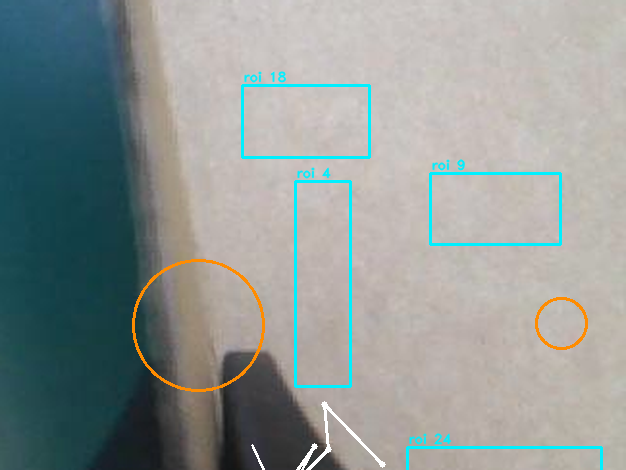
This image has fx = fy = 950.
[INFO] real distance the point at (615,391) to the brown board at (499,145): 5.6 cm
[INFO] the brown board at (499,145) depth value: 19.9 cm
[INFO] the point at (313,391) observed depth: 19.9 cm
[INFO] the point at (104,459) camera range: 9.1 cm
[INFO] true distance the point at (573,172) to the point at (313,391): 6.9 cm
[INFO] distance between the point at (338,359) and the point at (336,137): 4.5 cm
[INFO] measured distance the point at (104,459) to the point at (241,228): 10.5 cm
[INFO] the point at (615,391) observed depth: 20.8 cm
